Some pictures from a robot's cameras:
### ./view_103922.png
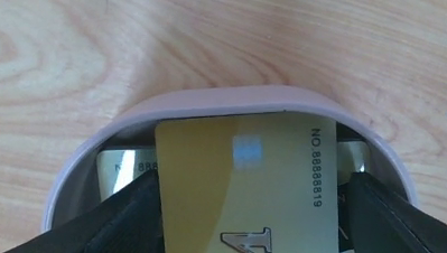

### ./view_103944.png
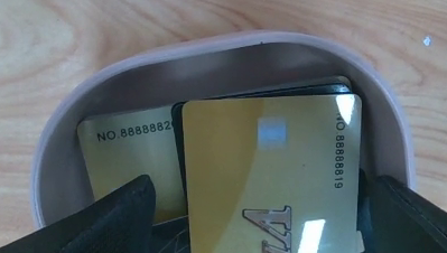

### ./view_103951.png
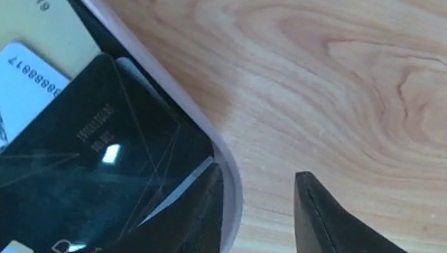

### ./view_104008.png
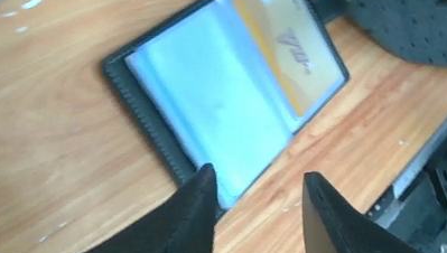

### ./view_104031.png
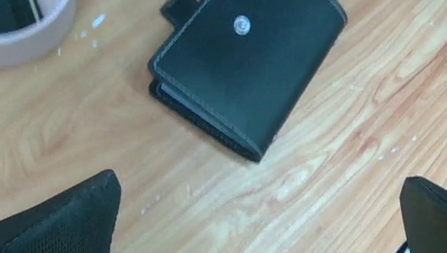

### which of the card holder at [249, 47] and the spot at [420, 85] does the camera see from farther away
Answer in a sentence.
The farther one is the spot at [420, 85].

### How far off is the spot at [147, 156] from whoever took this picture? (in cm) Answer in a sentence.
It's roughly 25.9 centimeters from the lens.

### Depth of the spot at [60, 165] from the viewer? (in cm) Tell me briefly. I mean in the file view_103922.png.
Approximately 17.3 centimeters.

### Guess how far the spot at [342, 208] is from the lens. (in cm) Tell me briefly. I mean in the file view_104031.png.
28.0 centimeters or so.

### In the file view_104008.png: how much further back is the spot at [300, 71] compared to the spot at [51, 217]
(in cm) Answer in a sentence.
It's 9.0 centimeters farther away.

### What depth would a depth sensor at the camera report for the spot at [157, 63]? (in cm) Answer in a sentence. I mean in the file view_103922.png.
I'd say 16.3 centimeters.

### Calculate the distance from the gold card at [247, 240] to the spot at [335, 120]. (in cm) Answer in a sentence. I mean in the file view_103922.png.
I'd say 4.5 centimeters.

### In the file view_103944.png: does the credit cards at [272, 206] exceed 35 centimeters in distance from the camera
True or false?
false

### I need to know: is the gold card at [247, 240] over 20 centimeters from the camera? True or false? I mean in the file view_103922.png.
false

